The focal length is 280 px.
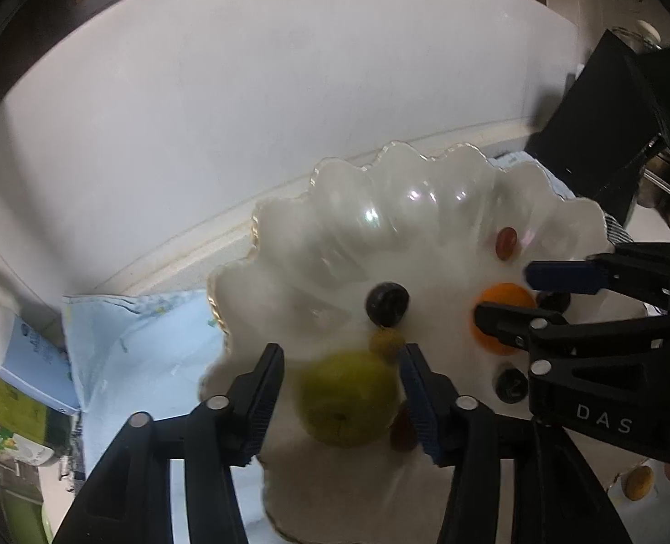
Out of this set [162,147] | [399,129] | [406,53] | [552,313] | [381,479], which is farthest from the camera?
[399,129]

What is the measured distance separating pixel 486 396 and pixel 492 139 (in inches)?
10.99

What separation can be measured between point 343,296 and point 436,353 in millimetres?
73

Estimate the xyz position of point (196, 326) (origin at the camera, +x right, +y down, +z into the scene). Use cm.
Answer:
(-10.8, 4.2, 19.6)

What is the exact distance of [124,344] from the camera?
0.623 feet

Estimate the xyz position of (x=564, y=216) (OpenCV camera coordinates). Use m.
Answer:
(0.181, -0.045, 0.164)

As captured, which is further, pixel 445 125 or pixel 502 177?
pixel 445 125

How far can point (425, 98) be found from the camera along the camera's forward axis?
209 mm

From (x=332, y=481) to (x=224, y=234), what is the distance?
0.188m

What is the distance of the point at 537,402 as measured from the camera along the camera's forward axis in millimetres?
61

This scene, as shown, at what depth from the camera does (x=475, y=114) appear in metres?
0.245

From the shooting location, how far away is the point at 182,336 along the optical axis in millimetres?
192

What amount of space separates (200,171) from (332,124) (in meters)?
0.105

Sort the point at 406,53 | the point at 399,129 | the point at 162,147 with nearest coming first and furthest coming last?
the point at 162,147
the point at 406,53
the point at 399,129

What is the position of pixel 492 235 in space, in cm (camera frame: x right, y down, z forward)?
(12.9, -3.0, 20.3)

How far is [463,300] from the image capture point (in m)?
0.182

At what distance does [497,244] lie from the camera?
0.647ft

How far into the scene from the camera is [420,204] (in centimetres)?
21.4

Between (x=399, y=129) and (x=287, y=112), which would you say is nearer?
(x=287, y=112)

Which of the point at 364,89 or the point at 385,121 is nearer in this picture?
the point at 364,89

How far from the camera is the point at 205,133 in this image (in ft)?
0.512

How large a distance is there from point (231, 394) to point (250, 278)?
8.6 cm

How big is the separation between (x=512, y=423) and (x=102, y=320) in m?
0.274
